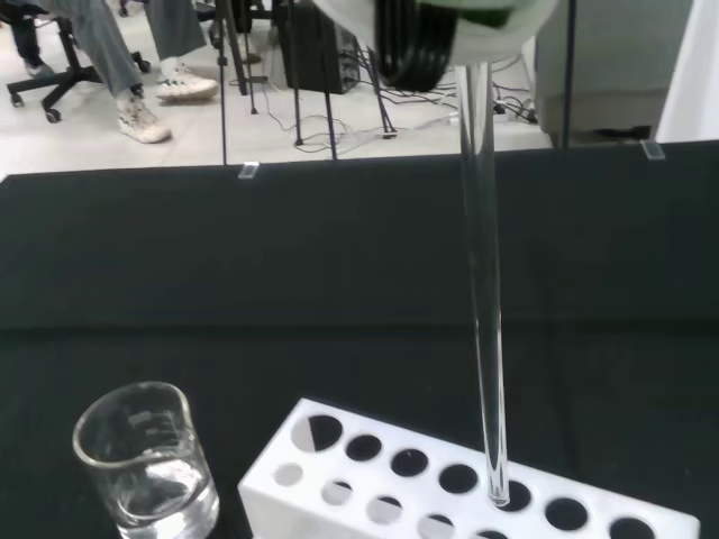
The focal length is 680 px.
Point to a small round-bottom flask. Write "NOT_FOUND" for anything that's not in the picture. NOT_FOUND
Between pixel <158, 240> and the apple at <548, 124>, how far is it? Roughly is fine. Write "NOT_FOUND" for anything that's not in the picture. NOT_FOUND
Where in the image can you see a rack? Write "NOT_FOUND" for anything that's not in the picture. <449, 483>
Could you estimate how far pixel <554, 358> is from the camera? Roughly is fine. 57 cm
